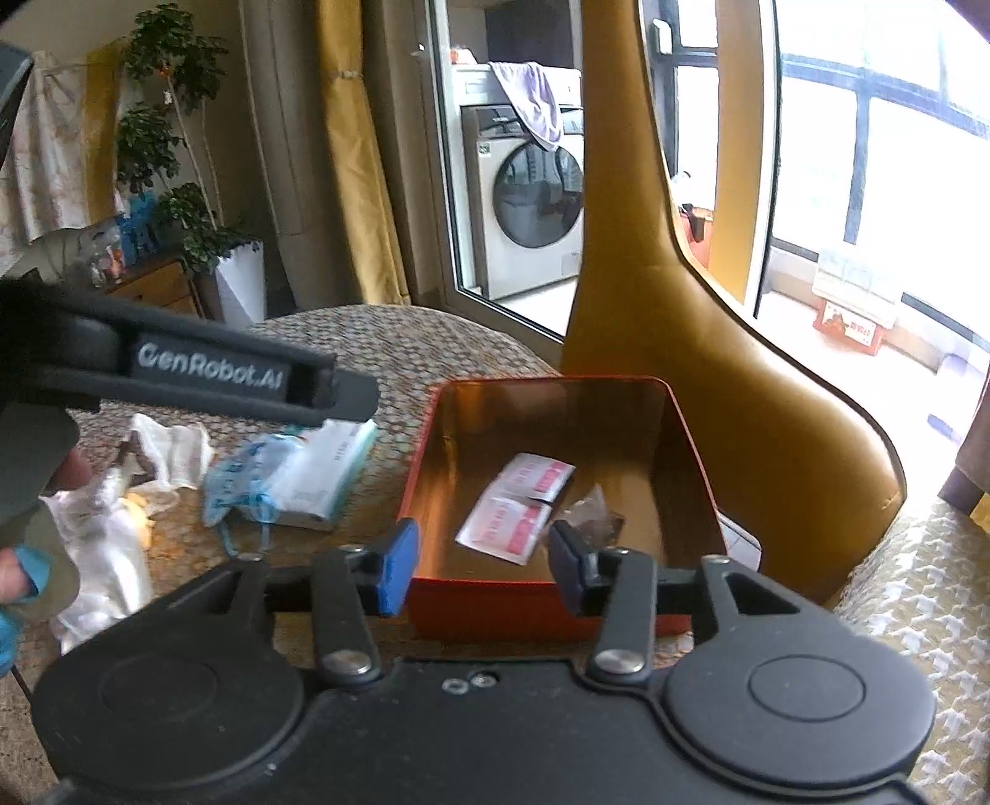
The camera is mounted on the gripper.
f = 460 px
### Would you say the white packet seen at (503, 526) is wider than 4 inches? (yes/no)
no

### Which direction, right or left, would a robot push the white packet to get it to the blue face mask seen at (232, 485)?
left

